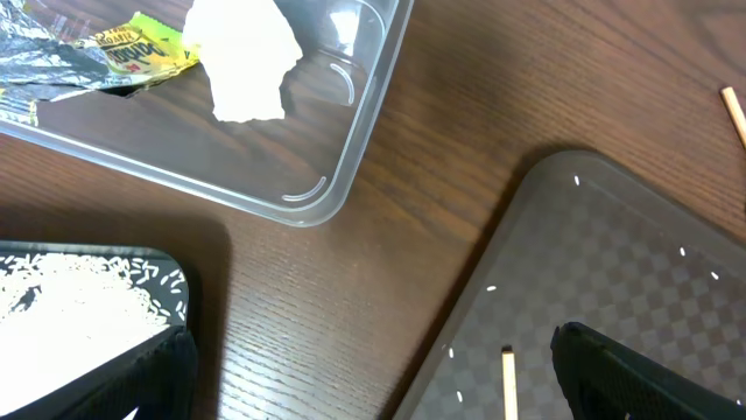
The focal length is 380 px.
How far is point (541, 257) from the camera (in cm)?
26.5
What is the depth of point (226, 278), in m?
0.25
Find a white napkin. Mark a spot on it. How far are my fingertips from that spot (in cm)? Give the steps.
Where the fingertips would meet: pixel (372, 345), depth ≈ 9.5 cm
White napkin: pixel (239, 30), depth ≈ 22.0 cm
Forward = object depth - fingertip depth = 22.0 - 9.5 = 12.5 cm
Right of the fingertips ≈ -7.9 cm
Down from the fingertips ≈ -13.9 cm
Total distance = √(forward² + right² + down²) = √(12.5² + (-7.9)² + (-13.9)²) = 20.3 cm
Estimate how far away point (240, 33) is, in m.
0.22
